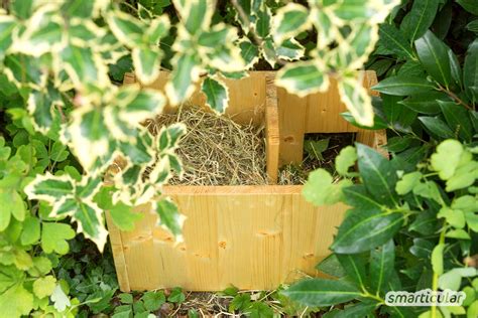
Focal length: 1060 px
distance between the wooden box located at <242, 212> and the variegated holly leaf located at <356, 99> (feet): 1.4
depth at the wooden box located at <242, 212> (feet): 5.6
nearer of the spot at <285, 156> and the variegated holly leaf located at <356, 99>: variegated holly leaf located at <356, 99>
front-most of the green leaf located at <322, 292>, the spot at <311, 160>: green leaf located at <322, 292>
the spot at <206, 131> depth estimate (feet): 6.3
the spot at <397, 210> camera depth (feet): 4.8
